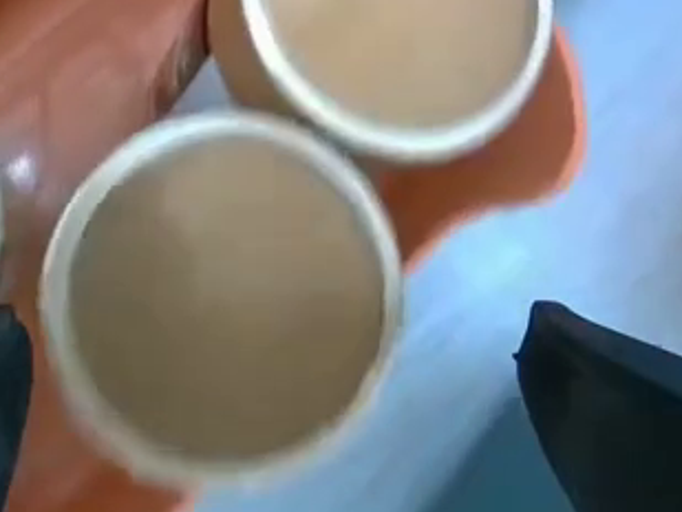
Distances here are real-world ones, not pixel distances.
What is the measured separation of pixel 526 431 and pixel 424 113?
0.17m

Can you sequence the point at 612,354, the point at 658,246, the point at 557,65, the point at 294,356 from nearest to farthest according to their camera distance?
the point at 612,354 < the point at 294,356 < the point at 557,65 < the point at 658,246

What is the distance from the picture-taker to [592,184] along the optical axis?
27.6cm

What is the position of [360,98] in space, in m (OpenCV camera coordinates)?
(0.003, -0.026, 0.118)

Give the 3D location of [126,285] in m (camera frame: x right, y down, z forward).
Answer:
(-0.032, 0.005, 0.104)

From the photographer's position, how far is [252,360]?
11.2 cm

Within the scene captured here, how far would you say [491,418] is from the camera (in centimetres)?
25.9

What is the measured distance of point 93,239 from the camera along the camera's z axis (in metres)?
0.10

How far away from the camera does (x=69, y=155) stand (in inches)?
7.93

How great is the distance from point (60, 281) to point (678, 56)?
26.6 centimetres

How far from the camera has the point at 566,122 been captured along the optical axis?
0.592ft

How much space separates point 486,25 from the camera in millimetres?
128

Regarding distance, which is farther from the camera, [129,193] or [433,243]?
[433,243]

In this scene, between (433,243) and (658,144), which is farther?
(658,144)

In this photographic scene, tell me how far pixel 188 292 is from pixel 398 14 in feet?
0.19

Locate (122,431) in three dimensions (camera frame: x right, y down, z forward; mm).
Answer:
(-32, 26, 103)

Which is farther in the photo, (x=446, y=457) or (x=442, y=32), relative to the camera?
(x=446, y=457)

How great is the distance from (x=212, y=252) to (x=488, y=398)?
0.561ft

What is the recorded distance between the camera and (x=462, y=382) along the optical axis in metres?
0.26

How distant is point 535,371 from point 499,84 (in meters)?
0.05

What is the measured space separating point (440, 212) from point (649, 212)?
119 mm

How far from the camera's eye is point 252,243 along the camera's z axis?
112 millimetres

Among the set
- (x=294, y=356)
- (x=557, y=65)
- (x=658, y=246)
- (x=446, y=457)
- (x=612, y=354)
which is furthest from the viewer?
(x=658, y=246)
